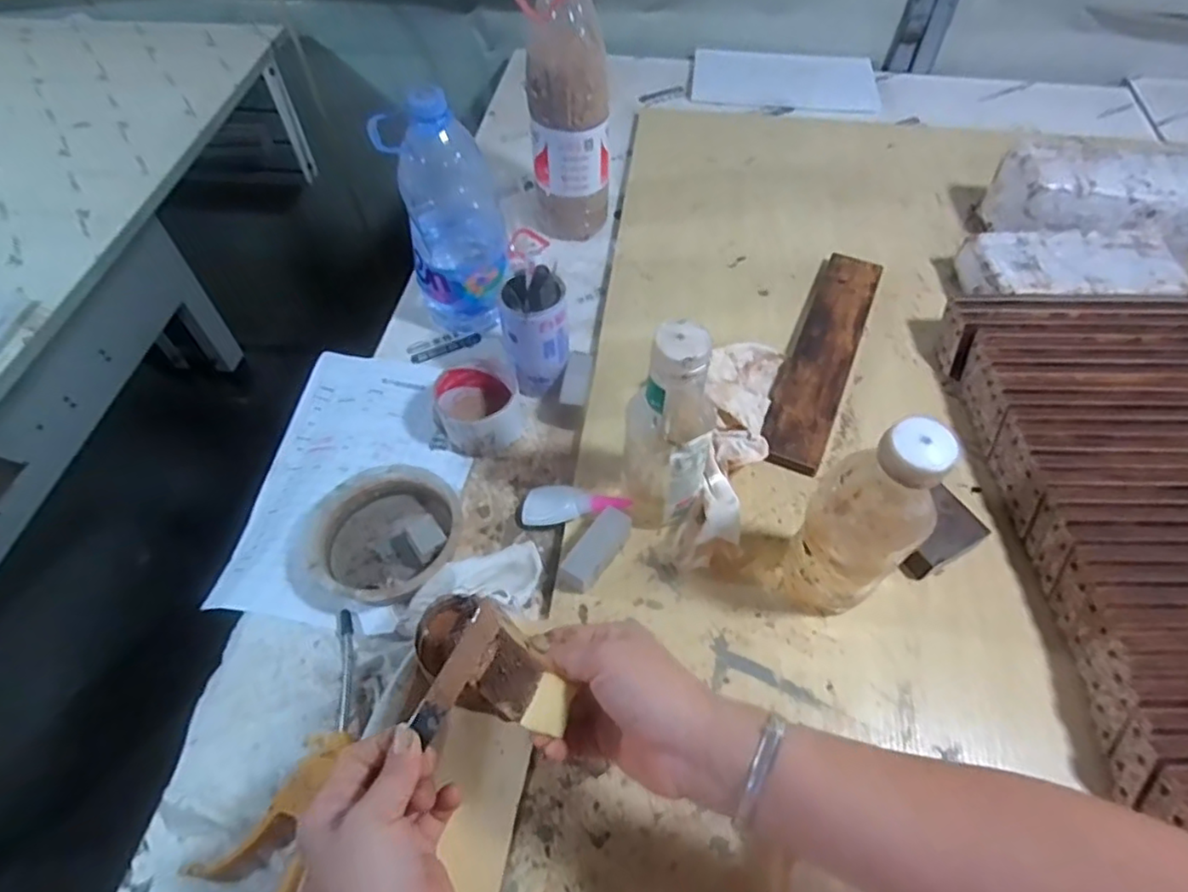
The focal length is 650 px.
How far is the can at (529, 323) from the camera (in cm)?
62.5
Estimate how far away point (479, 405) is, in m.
0.61
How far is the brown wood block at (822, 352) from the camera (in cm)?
67.8
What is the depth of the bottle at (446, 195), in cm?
66.1
